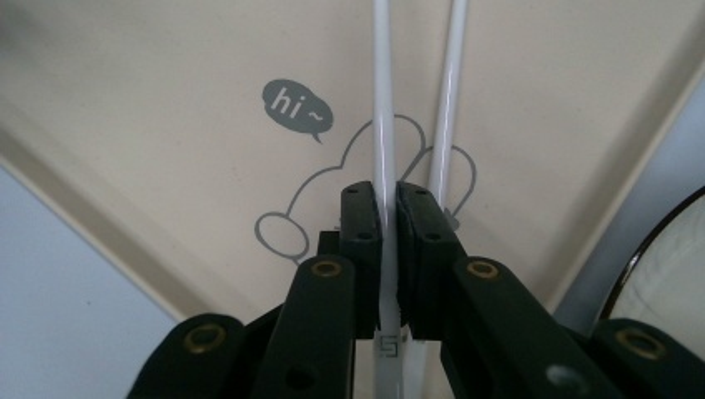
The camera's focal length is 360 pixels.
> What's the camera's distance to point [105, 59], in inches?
6.1 in.
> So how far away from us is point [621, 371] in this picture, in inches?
2.1 in.
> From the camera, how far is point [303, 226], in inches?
5.3 in.
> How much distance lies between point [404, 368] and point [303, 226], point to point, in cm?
6.0 cm.
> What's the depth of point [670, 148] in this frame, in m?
0.131 m.
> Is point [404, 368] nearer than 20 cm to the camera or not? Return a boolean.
True
